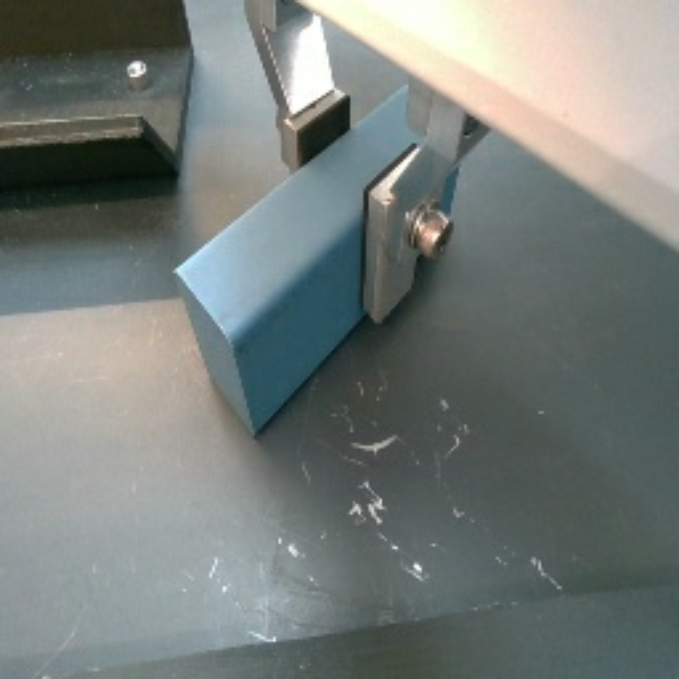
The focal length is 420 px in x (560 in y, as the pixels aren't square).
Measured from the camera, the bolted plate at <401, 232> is 13 cm away.
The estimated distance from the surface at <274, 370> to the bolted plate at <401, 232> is 5 cm.
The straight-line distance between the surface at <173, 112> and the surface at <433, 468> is 17 cm.
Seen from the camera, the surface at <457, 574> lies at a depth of 11 cm.
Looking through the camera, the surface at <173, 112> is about 19 cm away.
